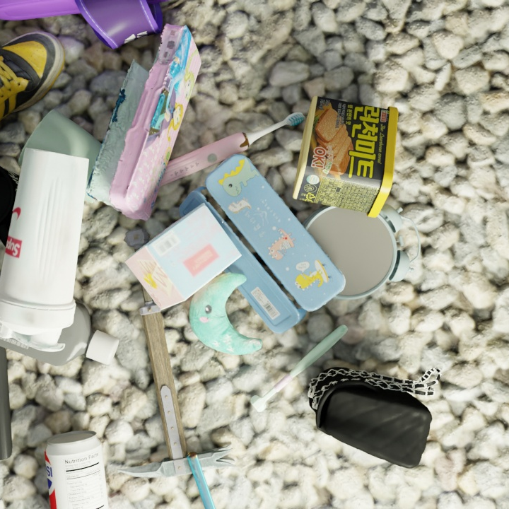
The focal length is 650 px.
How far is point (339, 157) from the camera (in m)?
0.74
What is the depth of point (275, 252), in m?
0.76
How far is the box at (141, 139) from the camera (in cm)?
78.6
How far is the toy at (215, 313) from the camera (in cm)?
80.6
